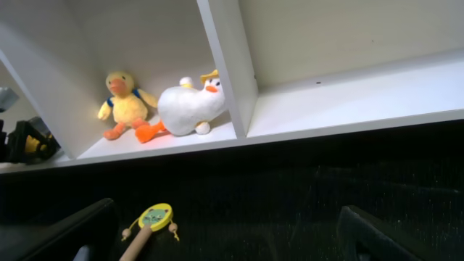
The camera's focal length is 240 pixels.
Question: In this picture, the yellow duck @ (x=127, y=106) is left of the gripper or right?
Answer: left

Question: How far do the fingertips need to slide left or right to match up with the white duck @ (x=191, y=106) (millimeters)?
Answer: left 67 millimeters

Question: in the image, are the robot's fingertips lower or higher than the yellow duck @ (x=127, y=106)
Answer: lower

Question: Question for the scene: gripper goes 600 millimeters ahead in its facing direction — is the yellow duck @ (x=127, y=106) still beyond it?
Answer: nope

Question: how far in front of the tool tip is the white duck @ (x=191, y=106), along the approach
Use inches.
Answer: approximately 8.1 inches

